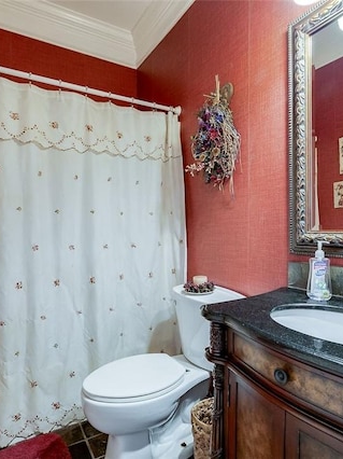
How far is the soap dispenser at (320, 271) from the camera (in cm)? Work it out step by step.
Opposite edges: (319, 240), (319, 301)
Physical size ~ 20.6 cm
Size in the image = 301 - 240 = 61 px
Focal length ~ 290 px
Distance from the camera = focal length * physical size / size in the image = 290 * 20.6 / 61 = 97.9 cm
